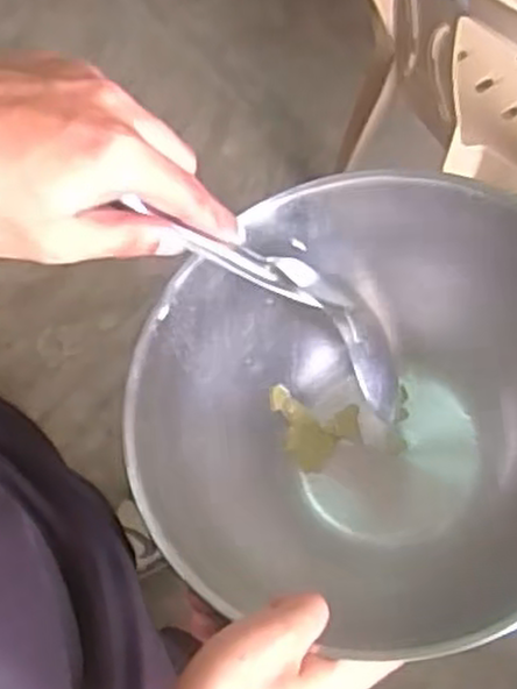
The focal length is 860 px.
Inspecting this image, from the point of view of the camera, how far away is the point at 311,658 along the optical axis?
13.81 inches

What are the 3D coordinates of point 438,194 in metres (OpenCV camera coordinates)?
(0.094, -0.078, 0.453)

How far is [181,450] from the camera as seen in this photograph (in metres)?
0.458

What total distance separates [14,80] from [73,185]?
0.147ft

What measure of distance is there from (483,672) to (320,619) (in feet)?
3.005

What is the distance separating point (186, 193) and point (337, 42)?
1357 mm

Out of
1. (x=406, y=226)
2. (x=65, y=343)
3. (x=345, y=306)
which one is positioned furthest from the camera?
(x=65, y=343)

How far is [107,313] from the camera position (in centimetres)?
136.4

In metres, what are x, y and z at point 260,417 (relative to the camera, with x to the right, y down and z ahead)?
(0.001, 0.042, 0.495)

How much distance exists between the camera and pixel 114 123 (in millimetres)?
335

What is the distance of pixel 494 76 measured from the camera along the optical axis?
1.162 metres

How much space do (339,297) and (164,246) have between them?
0.293 feet

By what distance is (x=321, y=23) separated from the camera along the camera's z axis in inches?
62.85

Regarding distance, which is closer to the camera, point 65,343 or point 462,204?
point 462,204

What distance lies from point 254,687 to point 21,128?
0.228 metres

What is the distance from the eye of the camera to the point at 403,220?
46.8 centimetres

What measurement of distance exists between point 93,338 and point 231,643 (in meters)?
1.077

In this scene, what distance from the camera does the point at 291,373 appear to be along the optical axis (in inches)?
19.94

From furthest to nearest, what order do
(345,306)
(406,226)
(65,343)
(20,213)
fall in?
(65,343)
(406,226)
(345,306)
(20,213)

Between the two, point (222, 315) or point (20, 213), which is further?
point (222, 315)

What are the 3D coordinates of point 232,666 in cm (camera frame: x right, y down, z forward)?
(-1.0, 12.5, 32.7)

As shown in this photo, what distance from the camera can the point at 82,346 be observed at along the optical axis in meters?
1.376

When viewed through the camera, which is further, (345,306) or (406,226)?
(406,226)
